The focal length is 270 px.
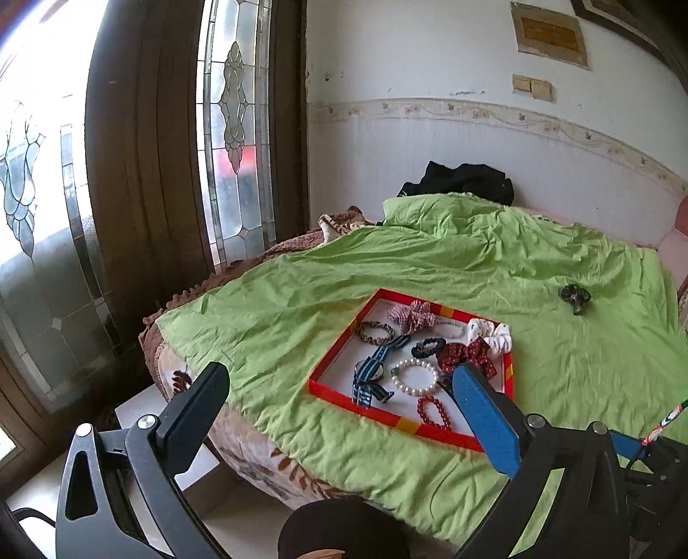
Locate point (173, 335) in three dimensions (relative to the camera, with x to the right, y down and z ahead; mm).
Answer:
(-333, 95, 439)

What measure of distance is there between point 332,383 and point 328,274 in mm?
311

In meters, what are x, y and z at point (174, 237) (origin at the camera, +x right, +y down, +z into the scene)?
(-0.595, -0.176, 0.795)

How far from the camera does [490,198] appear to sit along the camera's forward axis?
0.782 m

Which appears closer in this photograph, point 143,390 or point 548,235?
point 143,390

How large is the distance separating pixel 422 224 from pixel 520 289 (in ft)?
1.257

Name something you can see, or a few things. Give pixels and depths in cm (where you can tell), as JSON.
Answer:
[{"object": "bed", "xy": [241, 434], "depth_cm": 30.9}, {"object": "dark scrunchie", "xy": [574, 296]}, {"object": "red-rimmed tray", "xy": [369, 410]}, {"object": "white stool", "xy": [199, 475]}]

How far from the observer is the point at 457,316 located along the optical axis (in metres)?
0.466

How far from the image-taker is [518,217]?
0.671m

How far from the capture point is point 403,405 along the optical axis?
1.014 feet

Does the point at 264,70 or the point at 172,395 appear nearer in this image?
the point at 172,395

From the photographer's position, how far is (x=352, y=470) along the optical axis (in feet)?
0.790

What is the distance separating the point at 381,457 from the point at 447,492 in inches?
3.45

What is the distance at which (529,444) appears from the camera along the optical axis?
0.052 metres

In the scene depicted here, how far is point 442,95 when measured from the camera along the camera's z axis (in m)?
0.829

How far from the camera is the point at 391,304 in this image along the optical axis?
0.513 m

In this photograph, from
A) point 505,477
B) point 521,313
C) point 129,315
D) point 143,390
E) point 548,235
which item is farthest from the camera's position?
point 129,315

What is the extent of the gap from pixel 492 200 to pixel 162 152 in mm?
1141
